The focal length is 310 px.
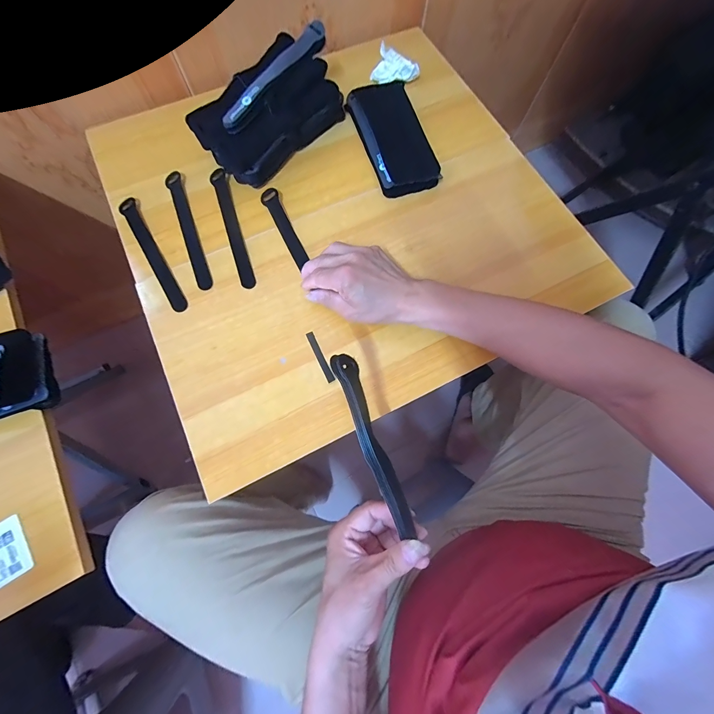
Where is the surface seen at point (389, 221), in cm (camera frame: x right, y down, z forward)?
(4.6, -19.2, 44.3)

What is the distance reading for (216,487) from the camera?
34.0 centimetres

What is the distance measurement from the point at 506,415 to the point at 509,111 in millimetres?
952

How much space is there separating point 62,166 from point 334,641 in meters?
0.795

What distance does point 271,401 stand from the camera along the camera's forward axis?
37.3 centimetres

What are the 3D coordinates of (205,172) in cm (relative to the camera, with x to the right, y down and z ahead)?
(-22.1, -26.9, 45.7)

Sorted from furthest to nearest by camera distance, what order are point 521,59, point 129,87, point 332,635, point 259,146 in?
point 521,59, point 129,87, point 259,146, point 332,635

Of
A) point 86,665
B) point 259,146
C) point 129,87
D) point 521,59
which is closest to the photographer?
point 259,146

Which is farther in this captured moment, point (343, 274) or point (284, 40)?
point (284, 40)

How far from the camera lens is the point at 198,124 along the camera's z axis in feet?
1.413

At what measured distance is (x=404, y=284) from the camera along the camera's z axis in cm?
35.0

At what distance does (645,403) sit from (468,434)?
1.524ft

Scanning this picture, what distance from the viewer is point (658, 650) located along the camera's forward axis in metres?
0.182

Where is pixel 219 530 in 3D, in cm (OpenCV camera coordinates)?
(-15.6, 19.7, 35.5)

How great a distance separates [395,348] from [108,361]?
33.09 inches

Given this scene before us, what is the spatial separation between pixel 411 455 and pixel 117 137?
0.891m

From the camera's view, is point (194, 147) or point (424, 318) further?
point (194, 147)

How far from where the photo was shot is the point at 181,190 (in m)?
0.455

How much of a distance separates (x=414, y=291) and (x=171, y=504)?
1.198 feet

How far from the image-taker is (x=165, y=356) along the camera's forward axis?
1.258 feet

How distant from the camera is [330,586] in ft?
0.919

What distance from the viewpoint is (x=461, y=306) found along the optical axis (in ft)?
1.072

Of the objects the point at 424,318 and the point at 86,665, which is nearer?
the point at 424,318
